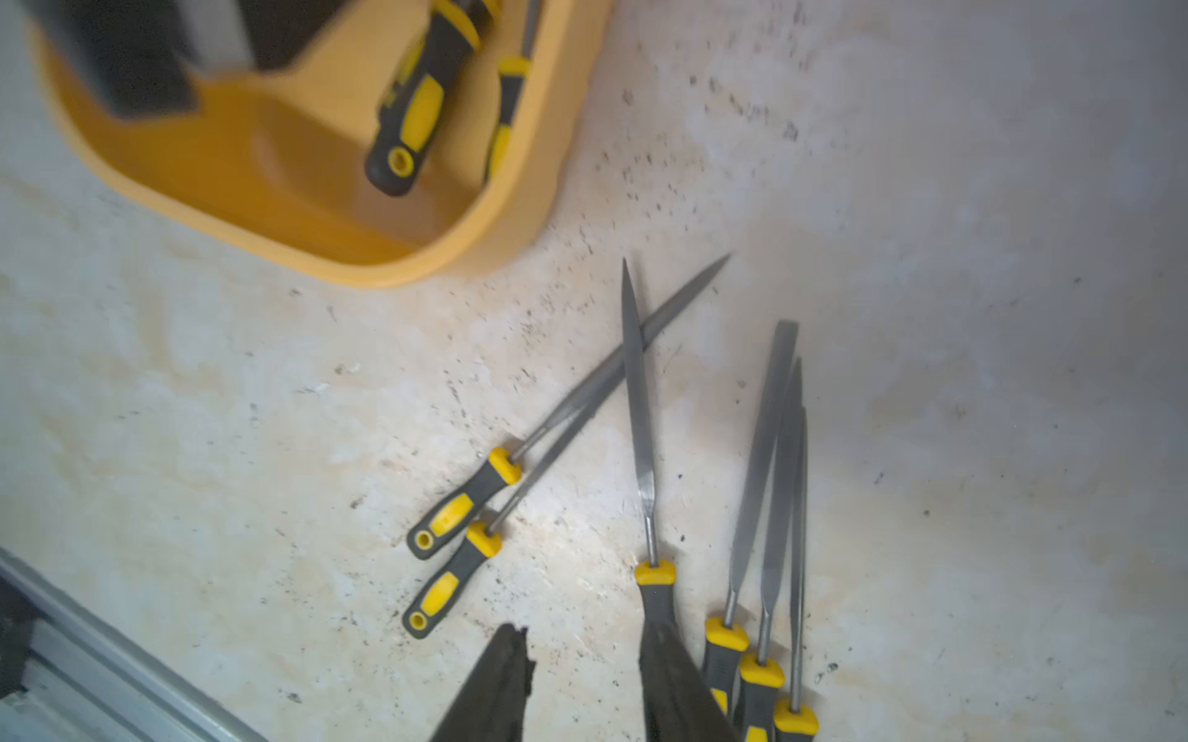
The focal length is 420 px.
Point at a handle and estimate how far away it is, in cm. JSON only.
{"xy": [451, 514], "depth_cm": 18.3}
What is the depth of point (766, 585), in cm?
16.9
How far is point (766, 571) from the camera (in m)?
0.169
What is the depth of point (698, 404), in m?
0.166
